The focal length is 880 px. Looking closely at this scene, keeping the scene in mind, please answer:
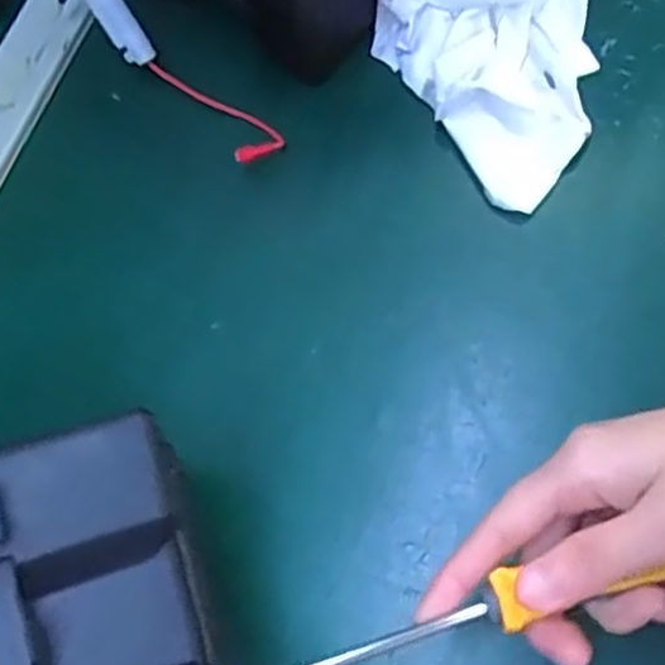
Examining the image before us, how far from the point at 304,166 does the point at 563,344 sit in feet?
0.56

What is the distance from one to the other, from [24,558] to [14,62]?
0.32 meters

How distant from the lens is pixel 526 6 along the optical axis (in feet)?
1.51

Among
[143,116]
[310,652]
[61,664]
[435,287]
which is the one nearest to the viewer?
[61,664]

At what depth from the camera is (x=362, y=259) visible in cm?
45.3

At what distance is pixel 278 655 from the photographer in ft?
1.28

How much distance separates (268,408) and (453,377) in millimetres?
89

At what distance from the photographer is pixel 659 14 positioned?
1.499 feet

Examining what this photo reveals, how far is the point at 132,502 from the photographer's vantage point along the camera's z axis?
332 millimetres

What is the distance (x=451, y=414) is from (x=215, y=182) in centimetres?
18.2

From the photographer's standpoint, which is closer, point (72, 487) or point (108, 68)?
point (72, 487)

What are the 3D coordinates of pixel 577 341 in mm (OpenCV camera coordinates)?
(119, 5, 416)

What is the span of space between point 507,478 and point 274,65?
25.8cm

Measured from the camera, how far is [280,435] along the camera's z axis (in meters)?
0.43

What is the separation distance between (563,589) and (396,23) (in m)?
0.31

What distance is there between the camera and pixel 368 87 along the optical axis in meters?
0.48

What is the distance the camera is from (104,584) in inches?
13.02

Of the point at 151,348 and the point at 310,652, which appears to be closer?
the point at 310,652

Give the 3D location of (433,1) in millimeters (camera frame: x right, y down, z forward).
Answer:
(55, -180, 465)

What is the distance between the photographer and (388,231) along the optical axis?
454mm

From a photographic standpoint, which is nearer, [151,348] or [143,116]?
[151,348]

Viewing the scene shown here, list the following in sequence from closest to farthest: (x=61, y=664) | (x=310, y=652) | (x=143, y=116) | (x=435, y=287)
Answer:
(x=61, y=664)
(x=310, y=652)
(x=435, y=287)
(x=143, y=116)

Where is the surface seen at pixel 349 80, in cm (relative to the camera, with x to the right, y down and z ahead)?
(1.0, -14.0, 48.3)
